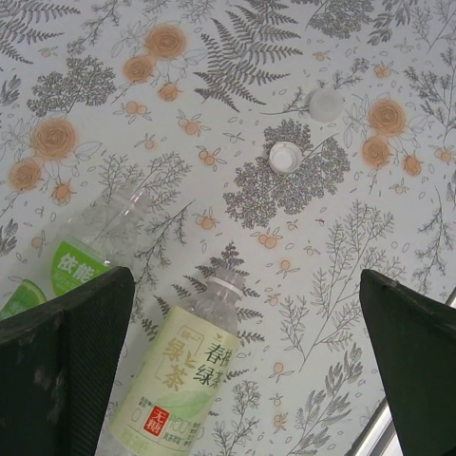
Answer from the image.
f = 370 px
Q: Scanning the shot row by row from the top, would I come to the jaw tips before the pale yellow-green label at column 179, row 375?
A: Yes.
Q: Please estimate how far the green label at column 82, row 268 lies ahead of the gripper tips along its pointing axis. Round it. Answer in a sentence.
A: I'd say 7 cm.
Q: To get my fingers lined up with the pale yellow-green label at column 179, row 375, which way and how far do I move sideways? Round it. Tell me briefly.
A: 4 cm to the left, more or less.
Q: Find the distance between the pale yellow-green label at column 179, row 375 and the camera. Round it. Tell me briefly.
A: Somewhere near 26 cm.
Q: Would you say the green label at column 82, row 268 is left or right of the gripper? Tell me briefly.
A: Left, I think.
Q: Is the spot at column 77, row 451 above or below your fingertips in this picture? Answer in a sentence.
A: The spot at column 77, row 451 appears below the fingertips in the picture.
